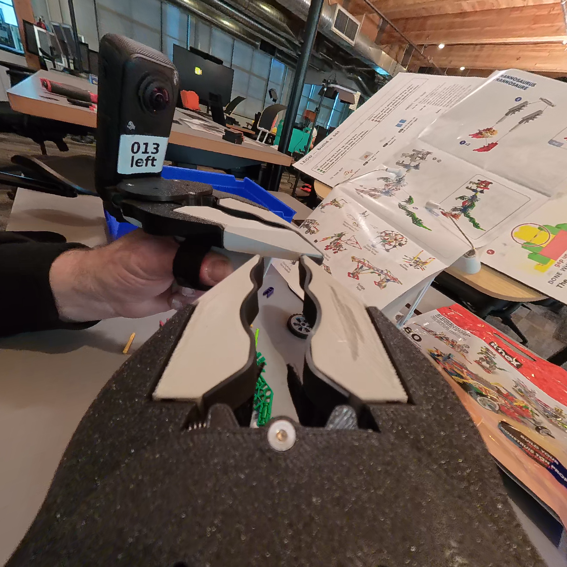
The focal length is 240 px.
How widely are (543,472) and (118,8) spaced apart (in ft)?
26.78

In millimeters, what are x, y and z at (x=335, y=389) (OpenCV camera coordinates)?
(15, 30, 67)

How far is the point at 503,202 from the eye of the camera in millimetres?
274

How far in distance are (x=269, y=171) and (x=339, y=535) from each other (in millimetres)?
1324

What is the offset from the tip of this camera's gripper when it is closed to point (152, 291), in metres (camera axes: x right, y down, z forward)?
(-0.108, 0.021, 0.043)

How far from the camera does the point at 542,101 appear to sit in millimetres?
300

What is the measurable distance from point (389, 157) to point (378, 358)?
0.39 meters

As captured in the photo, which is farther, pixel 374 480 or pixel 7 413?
pixel 7 413

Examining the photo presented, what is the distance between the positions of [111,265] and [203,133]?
799mm

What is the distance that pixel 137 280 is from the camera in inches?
7.30

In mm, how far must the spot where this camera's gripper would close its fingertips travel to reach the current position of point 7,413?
243

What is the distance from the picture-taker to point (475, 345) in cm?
42.1

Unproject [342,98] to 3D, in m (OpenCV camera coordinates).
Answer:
(0.522, -1.642, 2.108)

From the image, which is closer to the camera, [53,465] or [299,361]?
[53,465]

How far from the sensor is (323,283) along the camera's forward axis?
0.11 metres

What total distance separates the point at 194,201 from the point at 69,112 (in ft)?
2.07

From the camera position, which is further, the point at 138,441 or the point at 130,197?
the point at 130,197

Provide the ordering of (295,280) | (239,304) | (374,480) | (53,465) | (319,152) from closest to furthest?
1. (374,480)
2. (239,304)
3. (53,465)
4. (295,280)
5. (319,152)

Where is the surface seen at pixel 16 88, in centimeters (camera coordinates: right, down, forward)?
(-61.9, -45.2, 55.3)

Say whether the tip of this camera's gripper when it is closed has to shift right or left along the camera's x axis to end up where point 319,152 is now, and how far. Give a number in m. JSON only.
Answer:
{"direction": "right", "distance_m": 0.066}

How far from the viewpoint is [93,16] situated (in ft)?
15.45

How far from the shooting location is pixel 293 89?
101.8 cm

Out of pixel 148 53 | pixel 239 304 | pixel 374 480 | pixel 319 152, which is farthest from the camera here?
pixel 319 152

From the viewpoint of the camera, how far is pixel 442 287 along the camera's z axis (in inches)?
53.46

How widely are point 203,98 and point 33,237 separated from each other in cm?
612.4

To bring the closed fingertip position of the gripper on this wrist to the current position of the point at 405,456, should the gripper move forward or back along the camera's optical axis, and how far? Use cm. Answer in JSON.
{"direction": "back", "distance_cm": 10.4}

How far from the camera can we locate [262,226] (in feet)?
0.51
